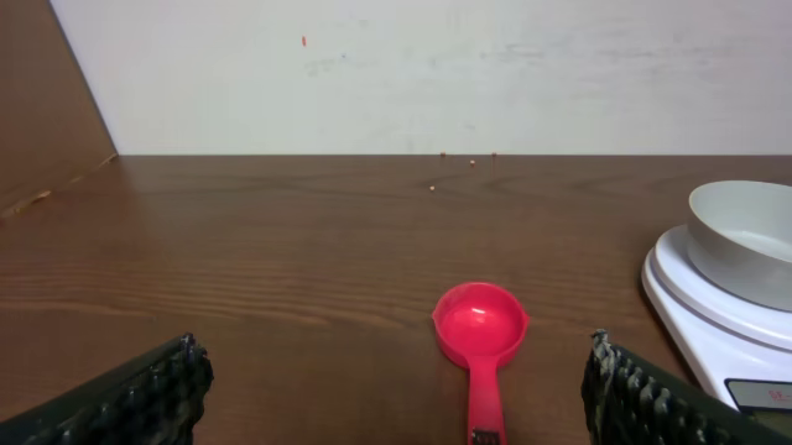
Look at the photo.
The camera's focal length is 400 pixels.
If someone accidentally deleted half the image and the bowl @ (740, 209) vanished, which half went, right or left? right
Which half of the photo could be discarded by mistake without losing the bowl @ (740, 209), right or left? left
